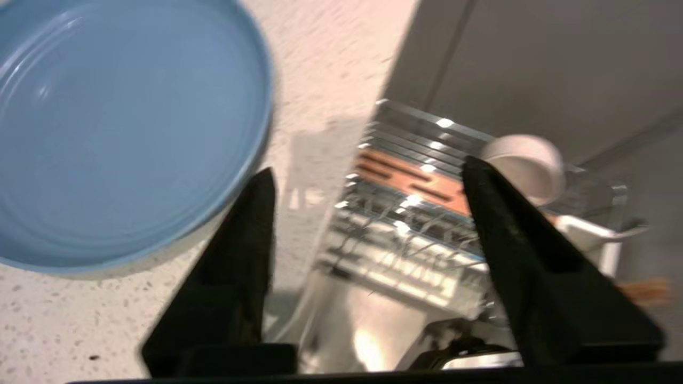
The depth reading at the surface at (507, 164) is 454 mm.
